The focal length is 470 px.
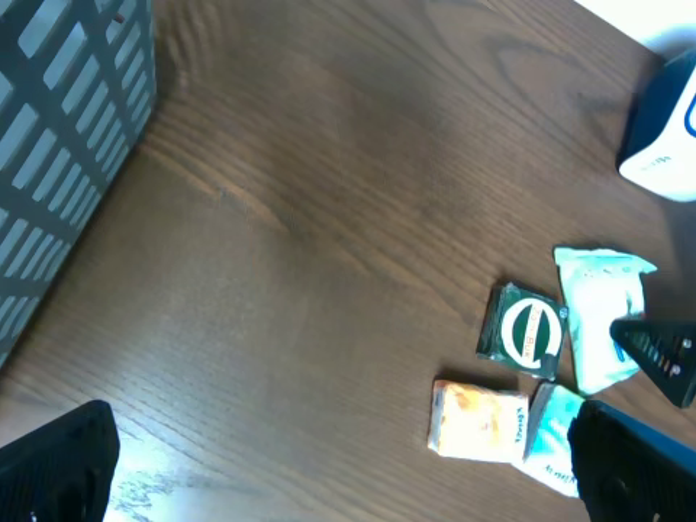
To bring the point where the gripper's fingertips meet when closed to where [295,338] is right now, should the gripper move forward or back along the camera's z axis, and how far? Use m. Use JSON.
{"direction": "forward", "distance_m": 0.265}

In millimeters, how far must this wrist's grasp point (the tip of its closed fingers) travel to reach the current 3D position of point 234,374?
268

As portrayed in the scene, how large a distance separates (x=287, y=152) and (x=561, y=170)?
256mm

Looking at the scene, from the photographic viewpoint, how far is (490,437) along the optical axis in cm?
35.6

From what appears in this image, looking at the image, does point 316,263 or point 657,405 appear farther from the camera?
point 657,405

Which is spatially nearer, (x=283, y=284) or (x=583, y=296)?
(x=283, y=284)

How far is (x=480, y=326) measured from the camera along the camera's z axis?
40.0cm

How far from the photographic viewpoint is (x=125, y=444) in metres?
0.321

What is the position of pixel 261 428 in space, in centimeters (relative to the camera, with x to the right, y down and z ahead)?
(-6.4, 12.3, 34.5)

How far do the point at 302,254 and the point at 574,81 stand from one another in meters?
0.321

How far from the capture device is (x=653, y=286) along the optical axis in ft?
1.474

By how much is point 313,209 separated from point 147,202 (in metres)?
0.126

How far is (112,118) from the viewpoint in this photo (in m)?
0.272

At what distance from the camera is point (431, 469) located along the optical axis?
0.372 m

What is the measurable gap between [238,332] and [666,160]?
1.306ft

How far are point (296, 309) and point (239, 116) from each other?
0.524ft

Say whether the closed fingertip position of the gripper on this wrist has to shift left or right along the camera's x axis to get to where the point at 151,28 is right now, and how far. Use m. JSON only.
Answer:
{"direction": "left", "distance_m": 0.109}

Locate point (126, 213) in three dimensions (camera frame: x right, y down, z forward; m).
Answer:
(-0.163, -0.035, 0.343)

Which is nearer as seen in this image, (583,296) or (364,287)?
(364,287)

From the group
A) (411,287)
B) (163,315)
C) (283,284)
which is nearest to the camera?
(163,315)

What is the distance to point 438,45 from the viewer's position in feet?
1.406

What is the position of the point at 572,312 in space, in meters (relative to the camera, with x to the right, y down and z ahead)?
(0.192, 0.044, 0.406)

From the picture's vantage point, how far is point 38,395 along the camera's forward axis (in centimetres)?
31.3

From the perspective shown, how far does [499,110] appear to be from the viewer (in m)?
0.435

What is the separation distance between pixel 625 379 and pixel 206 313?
371mm

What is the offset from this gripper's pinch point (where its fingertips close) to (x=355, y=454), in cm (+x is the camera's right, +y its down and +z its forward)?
(0.8, 11.4, 26.4)

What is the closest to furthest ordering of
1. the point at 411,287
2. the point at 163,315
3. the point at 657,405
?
the point at 163,315, the point at 411,287, the point at 657,405
